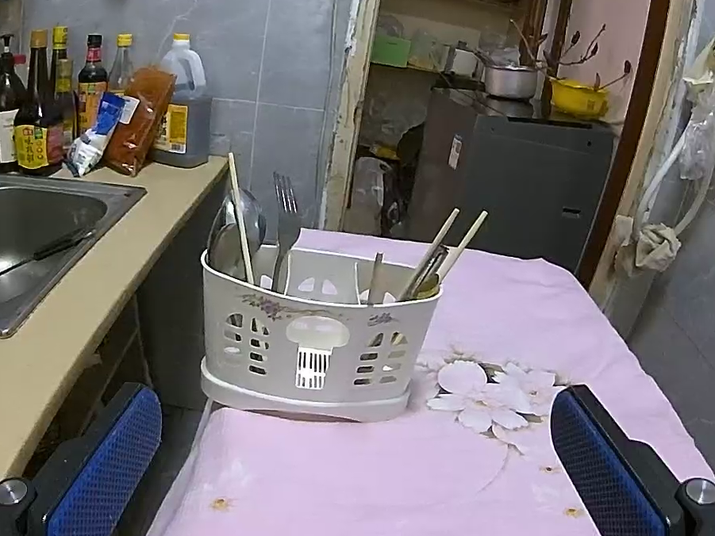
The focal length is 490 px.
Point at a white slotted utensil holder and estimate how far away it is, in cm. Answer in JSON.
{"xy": [317, 334], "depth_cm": 35.8}
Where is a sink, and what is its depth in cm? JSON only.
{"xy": [0, 246], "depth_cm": 70.8}
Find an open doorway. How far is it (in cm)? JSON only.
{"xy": [508, 17], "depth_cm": 204.5}
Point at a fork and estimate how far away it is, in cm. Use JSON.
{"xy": [286, 207], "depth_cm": 39.7}
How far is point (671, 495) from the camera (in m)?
0.064
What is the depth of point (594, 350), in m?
0.558
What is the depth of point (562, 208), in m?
1.449
